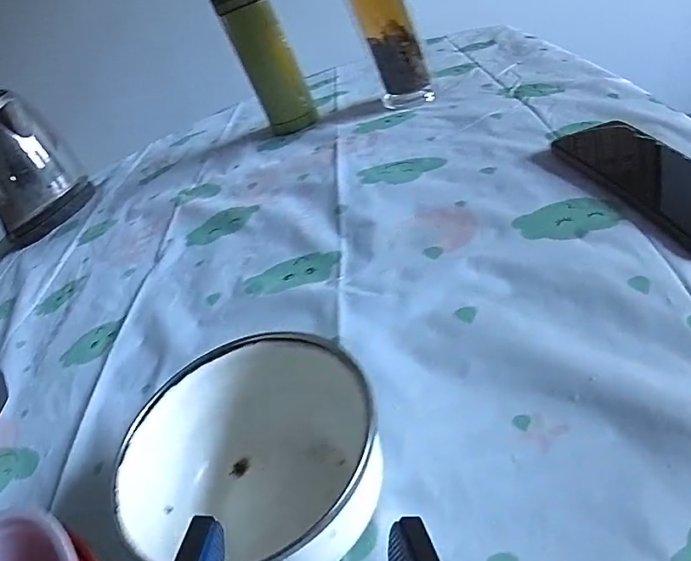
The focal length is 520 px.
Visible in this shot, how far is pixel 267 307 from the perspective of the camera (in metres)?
0.317

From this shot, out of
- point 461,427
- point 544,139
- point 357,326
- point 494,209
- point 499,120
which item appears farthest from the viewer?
point 499,120

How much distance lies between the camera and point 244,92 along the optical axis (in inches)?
74.54

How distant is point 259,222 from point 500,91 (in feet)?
0.939

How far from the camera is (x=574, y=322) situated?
0.229m

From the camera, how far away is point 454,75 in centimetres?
59.2

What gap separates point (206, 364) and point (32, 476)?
167 millimetres

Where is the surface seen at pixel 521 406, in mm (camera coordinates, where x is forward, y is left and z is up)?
(204, -74, -49)

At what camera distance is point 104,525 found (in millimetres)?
219

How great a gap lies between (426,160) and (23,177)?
604 mm

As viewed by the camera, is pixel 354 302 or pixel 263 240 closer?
pixel 354 302

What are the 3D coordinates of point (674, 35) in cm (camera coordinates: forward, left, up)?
(165.3, -132.7, 108.2)

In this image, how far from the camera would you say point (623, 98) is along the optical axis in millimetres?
414

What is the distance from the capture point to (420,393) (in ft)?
0.742

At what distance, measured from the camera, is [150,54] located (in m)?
1.771

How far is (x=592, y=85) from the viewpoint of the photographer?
45.6 centimetres

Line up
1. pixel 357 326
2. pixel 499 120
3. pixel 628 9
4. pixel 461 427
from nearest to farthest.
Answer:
pixel 461 427
pixel 357 326
pixel 499 120
pixel 628 9

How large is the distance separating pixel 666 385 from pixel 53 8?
7.174ft

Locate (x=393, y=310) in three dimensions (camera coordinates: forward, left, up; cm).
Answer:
(27.7, -2.6, -1.5)

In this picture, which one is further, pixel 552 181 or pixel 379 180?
pixel 379 180

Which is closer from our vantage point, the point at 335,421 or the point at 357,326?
the point at 335,421

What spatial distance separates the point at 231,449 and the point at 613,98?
439 millimetres

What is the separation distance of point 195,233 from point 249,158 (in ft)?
0.488
